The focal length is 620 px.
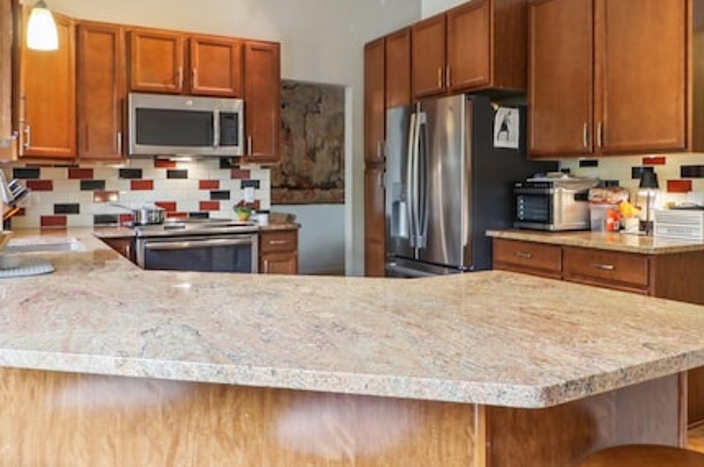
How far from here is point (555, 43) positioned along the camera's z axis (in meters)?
3.59

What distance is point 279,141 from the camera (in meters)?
4.61

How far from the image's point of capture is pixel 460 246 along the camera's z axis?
12.6 feet

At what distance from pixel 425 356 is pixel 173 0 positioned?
414 cm

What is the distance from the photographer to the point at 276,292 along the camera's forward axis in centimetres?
167

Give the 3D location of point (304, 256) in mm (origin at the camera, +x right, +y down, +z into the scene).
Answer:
(-431, 205, 5830)

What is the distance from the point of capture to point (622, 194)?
357 cm

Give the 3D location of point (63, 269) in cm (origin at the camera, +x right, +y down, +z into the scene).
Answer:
(-101, 12, 228)

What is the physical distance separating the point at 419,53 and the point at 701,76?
6.89 feet

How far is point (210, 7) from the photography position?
4596 mm

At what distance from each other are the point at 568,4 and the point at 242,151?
2.37 meters

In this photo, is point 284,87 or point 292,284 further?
point 284,87

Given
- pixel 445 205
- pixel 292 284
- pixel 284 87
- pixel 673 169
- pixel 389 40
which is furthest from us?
pixel 284 87

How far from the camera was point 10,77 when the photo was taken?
6.63ft

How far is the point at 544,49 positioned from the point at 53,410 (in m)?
3.28

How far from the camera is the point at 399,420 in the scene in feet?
4.05

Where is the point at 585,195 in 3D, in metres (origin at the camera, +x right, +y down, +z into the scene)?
(1.41, -0.23, 3.67)

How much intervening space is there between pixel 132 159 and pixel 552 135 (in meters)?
2.87

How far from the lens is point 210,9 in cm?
460

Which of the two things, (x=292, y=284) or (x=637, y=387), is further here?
(x=292, y=284)

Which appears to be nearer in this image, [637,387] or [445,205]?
[637,387]

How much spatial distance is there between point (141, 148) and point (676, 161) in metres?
3.26

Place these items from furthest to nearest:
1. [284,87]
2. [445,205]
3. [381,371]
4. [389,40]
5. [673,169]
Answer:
1. [284,87]
2. [389,40]
3. [445,205]
4. [673,169]
5. [381,371]
